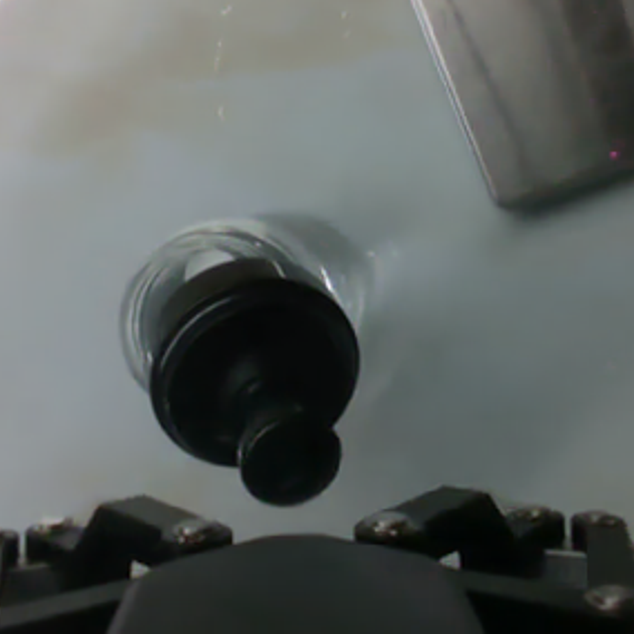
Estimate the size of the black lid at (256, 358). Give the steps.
Physical size ≈ 5.9 cm
Edges: (234, 466), (275, 269)
Apparent size = sqrt((275 - 234)^2 + (466 - 269)^2) = 201 px
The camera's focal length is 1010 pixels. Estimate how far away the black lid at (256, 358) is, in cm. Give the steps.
Distance = focal length * physical size / apparent size = 1010 * 5.9 / 201 = 29.6 cm
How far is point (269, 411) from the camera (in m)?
0.270
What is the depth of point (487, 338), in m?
0.394
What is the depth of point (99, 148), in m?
0.431
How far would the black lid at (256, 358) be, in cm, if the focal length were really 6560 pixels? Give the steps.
Distance = focal length * physical size / apparent size = 6560 * 5.9 / 201 = 192.6 cm
